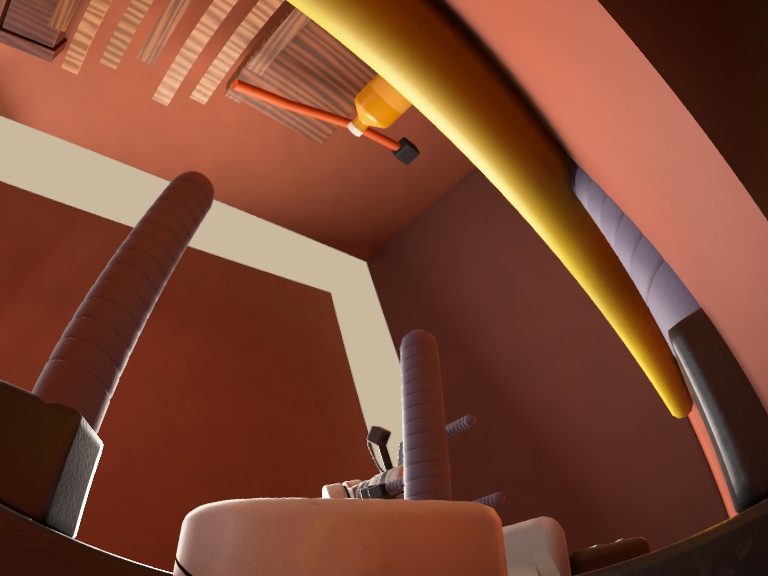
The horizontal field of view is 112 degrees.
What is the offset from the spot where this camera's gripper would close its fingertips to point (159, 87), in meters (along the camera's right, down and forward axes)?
(-1.498, -1.314, 1.959)

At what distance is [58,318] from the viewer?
2514 mm

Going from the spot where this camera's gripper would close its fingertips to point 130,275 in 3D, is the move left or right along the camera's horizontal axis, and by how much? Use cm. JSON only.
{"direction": "left", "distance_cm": 5.9}

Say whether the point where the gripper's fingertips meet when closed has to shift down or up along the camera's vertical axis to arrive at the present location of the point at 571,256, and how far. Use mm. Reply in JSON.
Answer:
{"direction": "down", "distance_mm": 18}

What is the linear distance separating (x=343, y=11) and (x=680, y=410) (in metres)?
0.239

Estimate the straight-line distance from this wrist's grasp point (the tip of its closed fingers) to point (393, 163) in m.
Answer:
3.984

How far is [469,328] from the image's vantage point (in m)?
3.830

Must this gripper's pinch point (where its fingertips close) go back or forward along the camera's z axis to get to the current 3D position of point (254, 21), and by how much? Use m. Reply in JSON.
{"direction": "forward", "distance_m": 1.834}

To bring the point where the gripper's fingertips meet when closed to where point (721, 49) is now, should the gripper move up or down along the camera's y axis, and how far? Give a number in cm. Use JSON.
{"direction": "up", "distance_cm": 2.9}

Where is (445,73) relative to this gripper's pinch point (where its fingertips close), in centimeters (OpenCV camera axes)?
(1.1, -0.7, -8.6)

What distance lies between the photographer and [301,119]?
2.721m

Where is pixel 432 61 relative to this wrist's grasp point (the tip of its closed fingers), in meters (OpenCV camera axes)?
(0.009, -0.008, -0.087)

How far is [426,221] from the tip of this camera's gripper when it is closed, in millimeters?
4535

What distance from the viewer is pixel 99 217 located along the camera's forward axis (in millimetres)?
3342

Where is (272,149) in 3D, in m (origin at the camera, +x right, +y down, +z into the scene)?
(-1.023, -1.271, 3.365)

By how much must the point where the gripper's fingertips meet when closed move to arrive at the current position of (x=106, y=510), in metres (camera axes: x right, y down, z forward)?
(-1.989, 1.621, 1.873)

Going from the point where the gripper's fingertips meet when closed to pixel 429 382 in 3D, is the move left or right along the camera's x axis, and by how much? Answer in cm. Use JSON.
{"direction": "right", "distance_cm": 2.0}

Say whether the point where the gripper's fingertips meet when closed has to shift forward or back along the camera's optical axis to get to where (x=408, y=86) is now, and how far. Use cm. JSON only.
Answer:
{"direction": "back", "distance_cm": 8.2}
